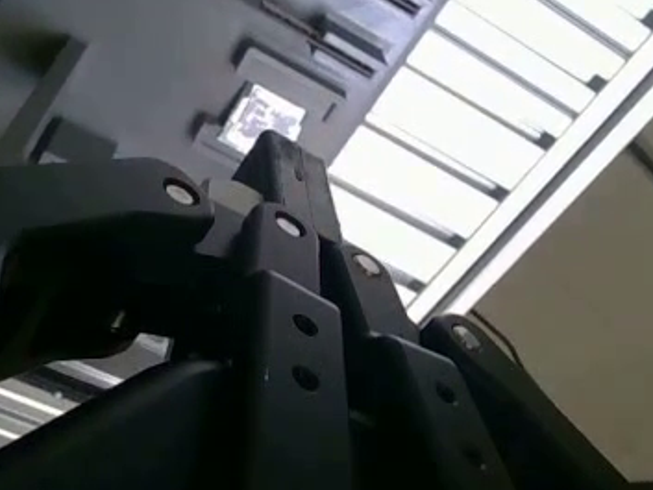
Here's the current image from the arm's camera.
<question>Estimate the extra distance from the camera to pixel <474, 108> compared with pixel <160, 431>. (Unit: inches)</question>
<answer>approx. 13 inches</answer>
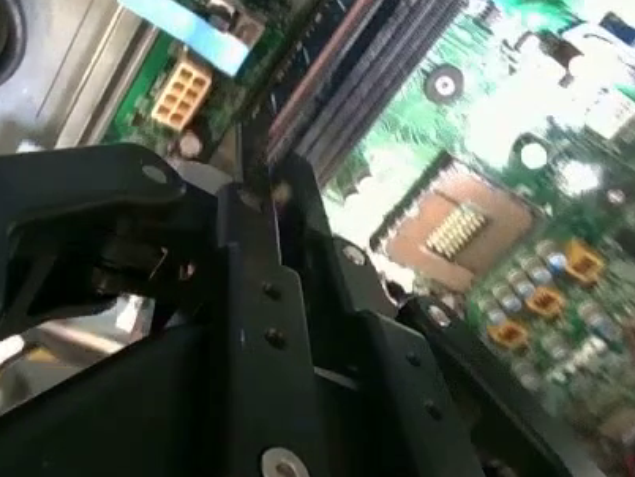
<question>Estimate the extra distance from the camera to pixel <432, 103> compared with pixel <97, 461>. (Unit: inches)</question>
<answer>approx. 5 inches</answer>
